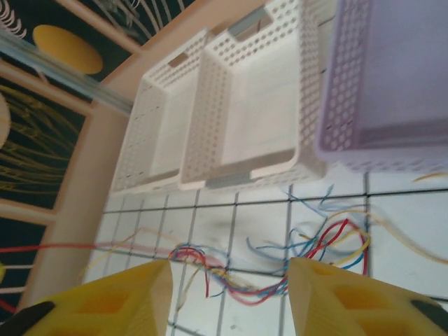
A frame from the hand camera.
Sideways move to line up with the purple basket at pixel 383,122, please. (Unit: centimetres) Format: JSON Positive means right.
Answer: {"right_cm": 18.5}
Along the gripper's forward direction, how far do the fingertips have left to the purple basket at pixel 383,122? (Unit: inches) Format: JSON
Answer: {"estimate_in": 9.8}
